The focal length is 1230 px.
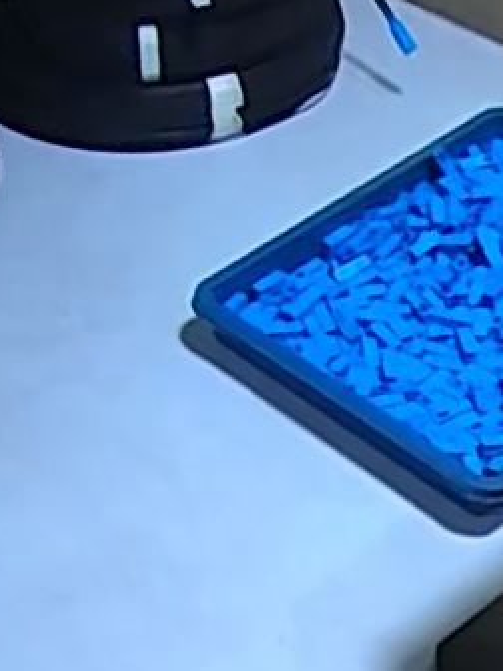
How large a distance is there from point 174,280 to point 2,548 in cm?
22.8

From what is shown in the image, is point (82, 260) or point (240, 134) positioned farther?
point (240, 134)

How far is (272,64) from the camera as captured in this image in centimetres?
93.1

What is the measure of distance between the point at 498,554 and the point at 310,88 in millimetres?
438

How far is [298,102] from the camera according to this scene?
952 mm

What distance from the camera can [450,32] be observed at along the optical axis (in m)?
1.082

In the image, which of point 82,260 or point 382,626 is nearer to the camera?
point 382,626

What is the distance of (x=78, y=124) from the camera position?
92.0 cm

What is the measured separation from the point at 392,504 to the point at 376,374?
3.75 inches

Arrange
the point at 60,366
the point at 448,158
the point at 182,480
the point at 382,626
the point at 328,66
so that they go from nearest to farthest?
the point at 382,626
the point at 182,480
the point at 60,366
the point at 448,158
the point at 328,66

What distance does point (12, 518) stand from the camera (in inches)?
26.26

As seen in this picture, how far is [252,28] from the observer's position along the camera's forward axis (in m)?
0.904

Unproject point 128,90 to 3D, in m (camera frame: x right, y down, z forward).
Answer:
(-0.090, -0.175, 0.908)

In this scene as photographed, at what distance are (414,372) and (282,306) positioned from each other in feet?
0.303

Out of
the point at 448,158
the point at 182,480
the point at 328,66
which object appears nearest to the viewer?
the point at 182,480

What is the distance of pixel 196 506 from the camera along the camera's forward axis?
0.669m

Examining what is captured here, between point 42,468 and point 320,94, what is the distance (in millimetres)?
401

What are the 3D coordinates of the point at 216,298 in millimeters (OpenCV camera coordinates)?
(-22, -22, 767)

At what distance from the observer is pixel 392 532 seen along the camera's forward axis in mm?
656

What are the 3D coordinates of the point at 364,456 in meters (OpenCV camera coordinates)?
(0.064, 0.069, 0.704)

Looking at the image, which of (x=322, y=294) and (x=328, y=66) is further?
(x=328, y=66)

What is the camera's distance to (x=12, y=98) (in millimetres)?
952

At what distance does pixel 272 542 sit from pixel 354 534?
0.144ft
